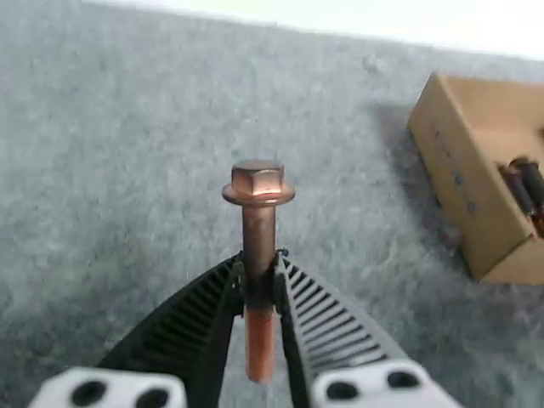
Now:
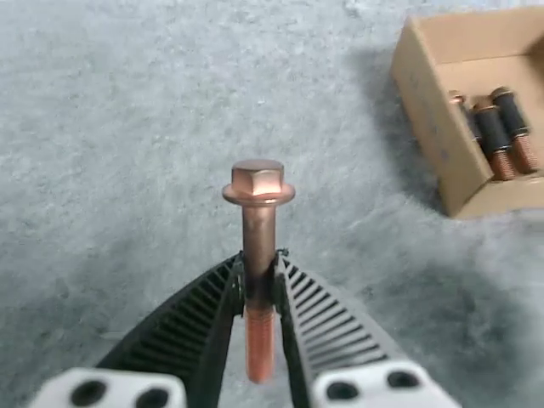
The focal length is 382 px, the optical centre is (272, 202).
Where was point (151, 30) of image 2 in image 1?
[168, 46]
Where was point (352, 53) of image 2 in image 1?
[370, 103]
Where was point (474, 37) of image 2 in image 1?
[496, 104]
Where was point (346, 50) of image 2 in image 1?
[364, 99]
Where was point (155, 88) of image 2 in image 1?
[163, 99]
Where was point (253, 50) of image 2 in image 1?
[270, 82]
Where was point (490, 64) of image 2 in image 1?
[507, 134]
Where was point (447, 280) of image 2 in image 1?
[470, 351]
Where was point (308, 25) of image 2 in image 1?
[328, 70]
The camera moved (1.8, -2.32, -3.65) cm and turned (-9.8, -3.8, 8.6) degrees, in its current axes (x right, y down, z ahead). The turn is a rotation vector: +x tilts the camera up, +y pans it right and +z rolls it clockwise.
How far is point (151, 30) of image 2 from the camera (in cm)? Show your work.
Same point in image 1: (168, 46)
Lens distortion: small
Without the rotation = (168, 46) rotated by (9.8, 3.8, -8.6) degrees = (158, -15)
Shift in y = -15 - 30 = -45 px
Pixels from centre = -15 - 202 = -217 px
Depth = (focal length × move down - pixels from centre × move ahead) / shift = (382 × (-2.32) - (-217) × (-3.65)) / (-45) = (-886.24 - 792.05) / (-45) = -1678.29 / (-45) = 37.3 cm
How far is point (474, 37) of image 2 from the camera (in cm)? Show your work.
Same point in image 1: (496, 104)
Lens distortion: small
Without the rotation = (496, 104) rotated by (9.8, 3.8, -8.6) degrees = (525, -15)
Shift in y = -15 - 37 = -52 px
Pixels from centre = -15 - 202 = -217 px
Depth = (focal length × move down - pixels from centre × move ahead) / shift = (382 × (-2.32) - (-217) × (-3.65)) / (-52) = (-886.24 - 792.05) / (-52) = -1678.29 / (-52) = 32.3 cm
